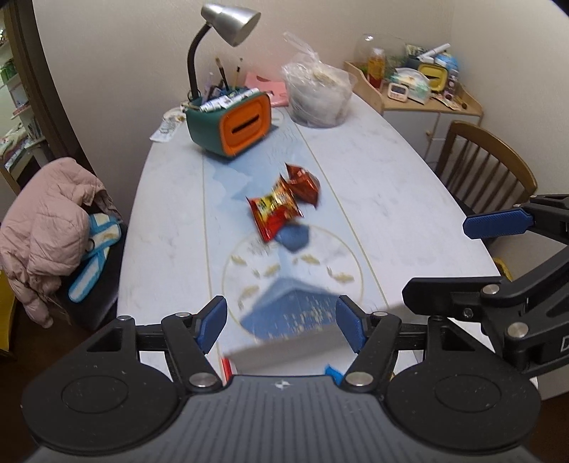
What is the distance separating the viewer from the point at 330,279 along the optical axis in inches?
18.16

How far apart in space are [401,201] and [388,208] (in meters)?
0.043

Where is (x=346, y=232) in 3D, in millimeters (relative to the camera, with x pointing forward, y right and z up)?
(523, 130, 10)

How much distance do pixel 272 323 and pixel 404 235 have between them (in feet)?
1.048

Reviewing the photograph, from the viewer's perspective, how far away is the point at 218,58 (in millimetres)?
861

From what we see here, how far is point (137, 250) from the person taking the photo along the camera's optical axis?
0.506m

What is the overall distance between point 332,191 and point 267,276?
25.7 cm

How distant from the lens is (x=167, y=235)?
528 millimetres

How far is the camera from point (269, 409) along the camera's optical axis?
2.01 inches

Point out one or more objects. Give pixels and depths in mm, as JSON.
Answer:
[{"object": "darker red packet", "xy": [302, 183], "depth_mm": 538}, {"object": "grey desk lamp", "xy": [227, 21], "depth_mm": 560}, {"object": "small blue packet", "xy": [293, 238], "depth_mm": 516}]

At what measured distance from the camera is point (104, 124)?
918 millimetres

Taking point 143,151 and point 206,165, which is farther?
point 143,151

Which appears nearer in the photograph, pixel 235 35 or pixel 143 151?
pixel 235 35

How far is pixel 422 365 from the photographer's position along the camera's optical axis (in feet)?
0.199

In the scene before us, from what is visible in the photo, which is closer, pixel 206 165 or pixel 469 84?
pixel 206 165

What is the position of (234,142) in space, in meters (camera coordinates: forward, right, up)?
(0.640, -0.119, 0.240)

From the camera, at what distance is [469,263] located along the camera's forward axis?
18.20 inches

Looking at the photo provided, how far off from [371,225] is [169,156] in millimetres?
582
